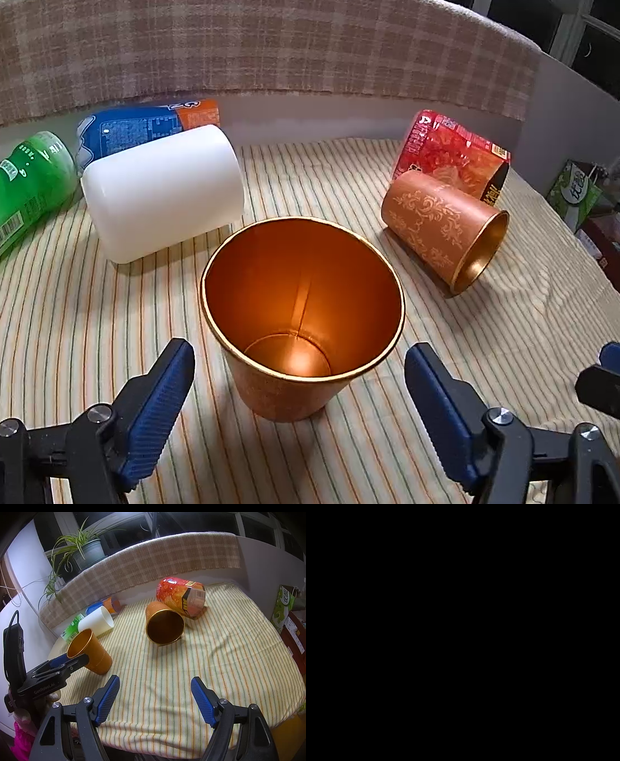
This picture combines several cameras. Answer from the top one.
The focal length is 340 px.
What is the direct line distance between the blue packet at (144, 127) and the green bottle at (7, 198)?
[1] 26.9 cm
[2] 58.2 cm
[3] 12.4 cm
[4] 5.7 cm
3
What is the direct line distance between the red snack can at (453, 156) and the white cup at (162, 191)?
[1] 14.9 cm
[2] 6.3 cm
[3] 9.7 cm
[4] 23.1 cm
4
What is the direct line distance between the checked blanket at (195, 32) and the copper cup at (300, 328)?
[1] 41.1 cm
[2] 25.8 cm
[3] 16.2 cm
2
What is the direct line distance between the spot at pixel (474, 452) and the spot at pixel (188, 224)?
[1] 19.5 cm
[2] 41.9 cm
1
